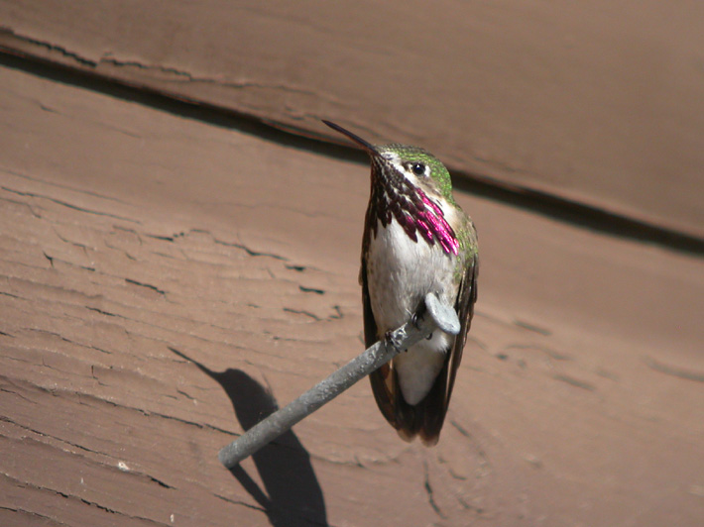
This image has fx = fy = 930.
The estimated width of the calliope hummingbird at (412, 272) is 0.026m.
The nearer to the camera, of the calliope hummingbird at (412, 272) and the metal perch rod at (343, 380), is the metal perch rod.
